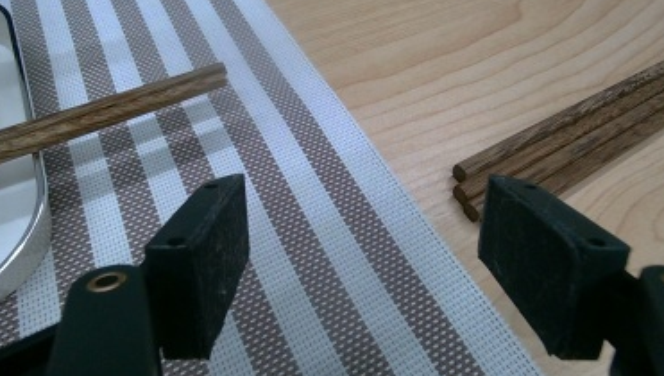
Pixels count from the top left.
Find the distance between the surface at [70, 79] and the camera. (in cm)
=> 17 cm.
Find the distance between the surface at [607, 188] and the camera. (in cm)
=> 15 cm.
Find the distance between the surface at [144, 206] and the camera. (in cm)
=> 13 cm.
